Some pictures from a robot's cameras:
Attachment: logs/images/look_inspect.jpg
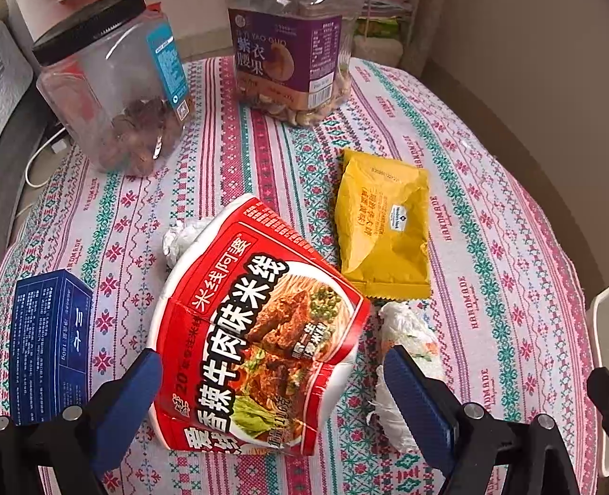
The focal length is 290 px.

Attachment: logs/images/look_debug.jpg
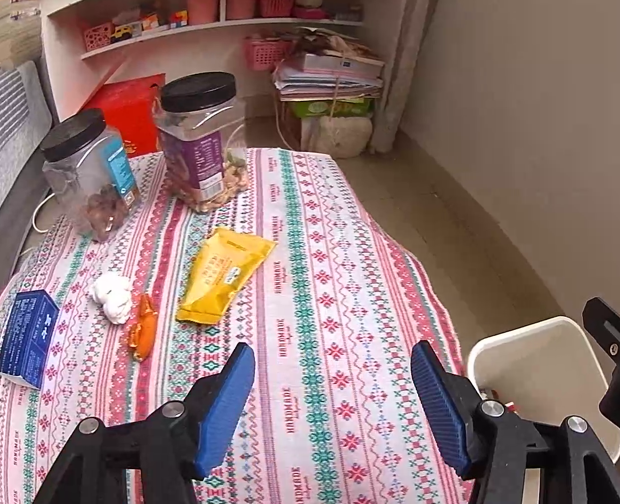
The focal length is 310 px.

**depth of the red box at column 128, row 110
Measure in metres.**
0.70 m, roughly.

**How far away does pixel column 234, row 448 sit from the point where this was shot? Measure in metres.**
0.21 m, roughly.

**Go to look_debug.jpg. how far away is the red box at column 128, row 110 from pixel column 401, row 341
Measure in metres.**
0.89 m

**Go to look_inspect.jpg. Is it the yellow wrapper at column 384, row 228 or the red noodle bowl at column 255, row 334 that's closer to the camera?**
The red noodle bowl sits closer.

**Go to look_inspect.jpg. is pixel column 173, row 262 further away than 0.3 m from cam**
no

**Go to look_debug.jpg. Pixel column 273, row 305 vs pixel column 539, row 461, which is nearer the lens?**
Pixel column 539, row 461 is nearer the lens.

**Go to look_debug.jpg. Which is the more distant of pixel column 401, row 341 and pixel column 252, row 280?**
Pixel column 252, row 280 lies farther out.

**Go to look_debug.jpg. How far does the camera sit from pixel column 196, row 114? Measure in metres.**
That's 0.31 m.

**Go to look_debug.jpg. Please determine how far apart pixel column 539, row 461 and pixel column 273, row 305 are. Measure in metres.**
Somewhere around 0.28 m.

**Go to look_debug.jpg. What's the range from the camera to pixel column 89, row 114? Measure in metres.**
Close to 0.29 m.

